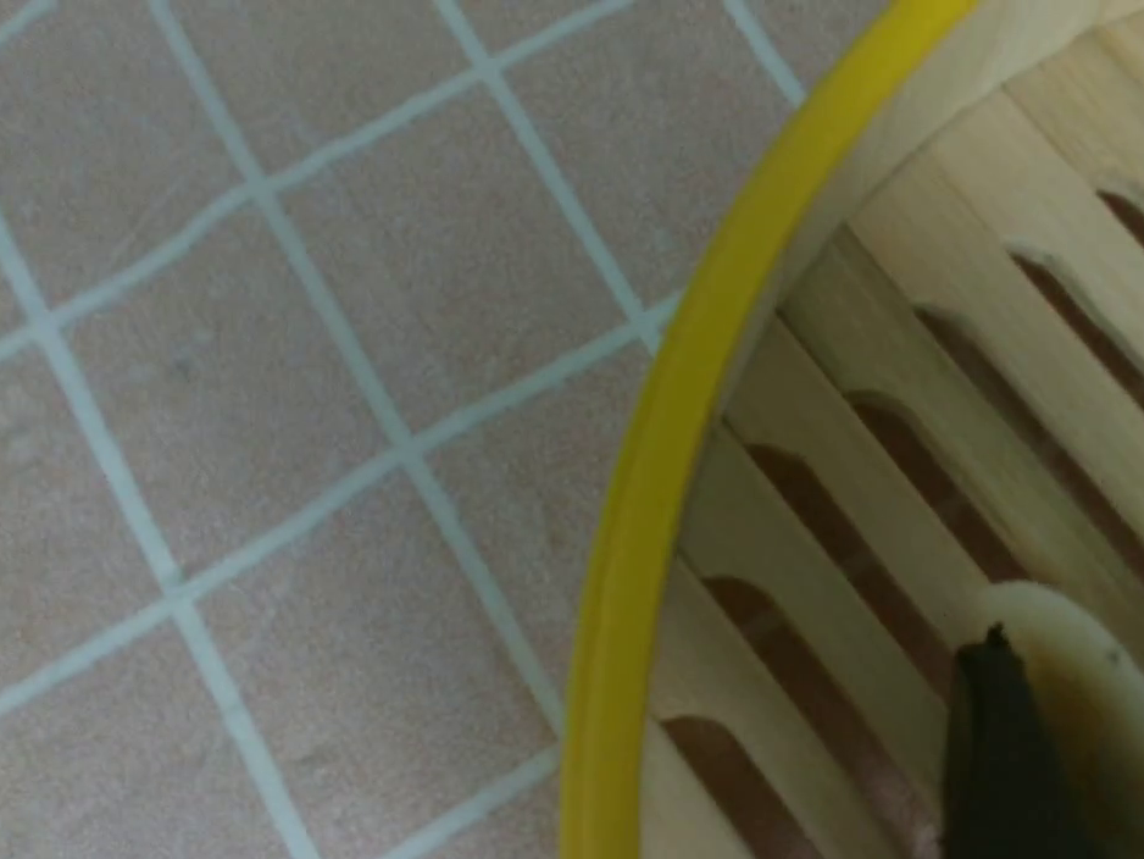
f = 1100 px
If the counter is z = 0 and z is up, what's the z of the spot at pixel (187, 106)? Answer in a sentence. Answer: It's 0.0 cm up.
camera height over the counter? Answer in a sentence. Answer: The camera is at 17.7 cm.
